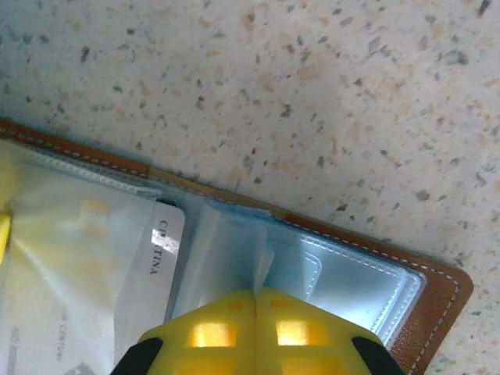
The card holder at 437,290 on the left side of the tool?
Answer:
no
